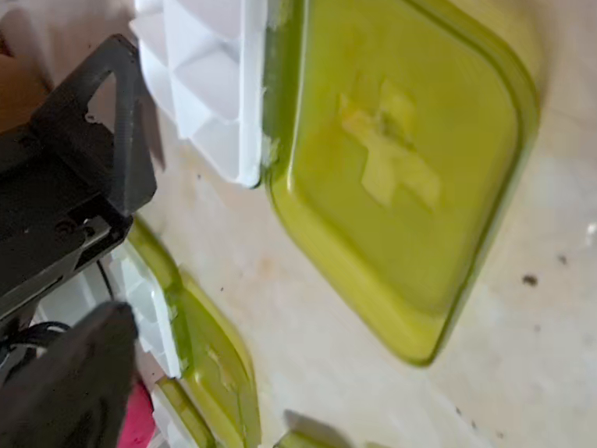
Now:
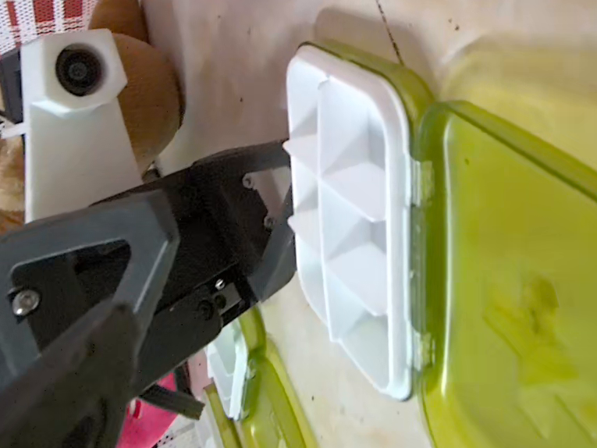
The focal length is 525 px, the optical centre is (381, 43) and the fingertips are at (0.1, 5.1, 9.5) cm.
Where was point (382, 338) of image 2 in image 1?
[233, 139]
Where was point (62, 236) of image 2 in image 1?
out of view
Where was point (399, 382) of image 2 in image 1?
[248, 174]
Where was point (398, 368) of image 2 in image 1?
[247, 164]
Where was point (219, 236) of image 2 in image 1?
[71, 172]
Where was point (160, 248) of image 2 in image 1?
out of view
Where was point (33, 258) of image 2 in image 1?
out of view
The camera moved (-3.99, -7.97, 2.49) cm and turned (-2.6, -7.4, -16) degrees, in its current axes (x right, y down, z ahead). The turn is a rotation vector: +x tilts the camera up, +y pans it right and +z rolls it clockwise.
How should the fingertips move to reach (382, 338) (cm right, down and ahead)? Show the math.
Match in image 1: (233, 139)
Lens distortion: small
Without the rotation = (233, 139) rotated by (2.6, 7.4, 16) degrees = (287, 79)
Disparity in y = 79 - 338 = -259 px
Pixels from centre = 79 - 43 = 36 px
Depth = (focal length · move down - pixels from centre · move ahead) / disparity = (525 · (-7.97) - 36 · 2.49) / (-259) = (-4184.25 - 89.64) / (-259) = -4273.89 / (-259) = 16.5 cm
Right of the camera ≈ 0.0 cm
Down from the camera ≈ 8.7 cm
Offset = (right, down, depth) - fingertips = (0.0, 8.7, 16.5) - (0.1, 5.1, 9.5) = (-0.1, 3.6, 7.0) cm
Would the fingertips close on that exact spot? no
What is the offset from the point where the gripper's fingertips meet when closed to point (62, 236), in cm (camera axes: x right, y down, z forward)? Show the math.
Match in image 1: out of view, so can't triangulate
Estimated depth ≈ 16.4 cm
Right of the camera ≈ -10.0 cm
Down from the camera ≈ 5.6 cm
Offset = (right, down, depth) - fingertips = (-10.0, 5.6, 16.4) - (0.1, 5.1, 9.5) = (-10.1, 0.5, 6.9) cm
Would the fingertips close on that exact spot? no
